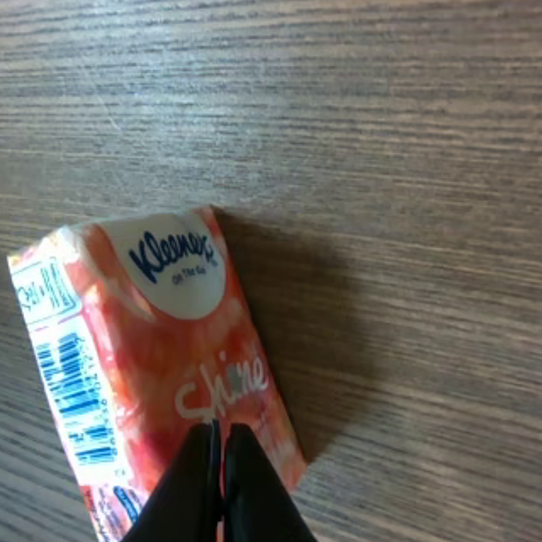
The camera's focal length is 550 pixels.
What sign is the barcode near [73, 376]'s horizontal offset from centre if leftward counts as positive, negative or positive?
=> positive
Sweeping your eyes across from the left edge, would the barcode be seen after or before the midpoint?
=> before
